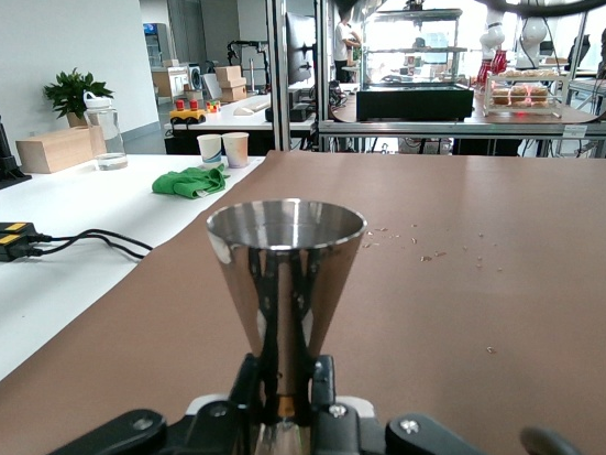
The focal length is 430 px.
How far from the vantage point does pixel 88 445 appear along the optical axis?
10.3 centimetres

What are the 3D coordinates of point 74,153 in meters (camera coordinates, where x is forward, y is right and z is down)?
(1.277, -0.678, -0.218)

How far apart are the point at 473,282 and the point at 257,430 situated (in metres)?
0.477

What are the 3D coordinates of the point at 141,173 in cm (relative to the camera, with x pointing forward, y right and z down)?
(117.4, -44.1, -14.7)

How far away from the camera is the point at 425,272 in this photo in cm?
58.5

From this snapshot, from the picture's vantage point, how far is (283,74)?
122.1 cm

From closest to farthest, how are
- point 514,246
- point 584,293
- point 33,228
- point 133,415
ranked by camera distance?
point 133,415, point 584,293, point 514,246, point 33,228

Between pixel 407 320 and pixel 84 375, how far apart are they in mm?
343

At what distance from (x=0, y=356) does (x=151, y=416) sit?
1.502 ft

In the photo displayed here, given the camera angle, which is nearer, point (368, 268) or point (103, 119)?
point (368, 268)

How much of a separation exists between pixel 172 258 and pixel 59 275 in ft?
0.536

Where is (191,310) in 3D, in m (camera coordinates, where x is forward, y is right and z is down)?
(0.520, -0.135, 0.100)

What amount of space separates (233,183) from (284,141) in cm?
30.8

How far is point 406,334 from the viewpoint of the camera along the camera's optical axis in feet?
1.509

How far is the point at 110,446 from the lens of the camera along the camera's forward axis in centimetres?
10.3

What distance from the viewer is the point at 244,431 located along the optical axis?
0.410 ft

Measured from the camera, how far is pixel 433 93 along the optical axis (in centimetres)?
175.0

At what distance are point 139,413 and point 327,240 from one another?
0.075m

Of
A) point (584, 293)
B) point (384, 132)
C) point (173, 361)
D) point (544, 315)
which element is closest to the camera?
point (173, 361)

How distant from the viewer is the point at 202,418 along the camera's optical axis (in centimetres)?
12.2

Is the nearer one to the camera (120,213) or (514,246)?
(514,246)

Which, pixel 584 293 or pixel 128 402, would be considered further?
pixel 584 293

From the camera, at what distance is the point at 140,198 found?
964 mm
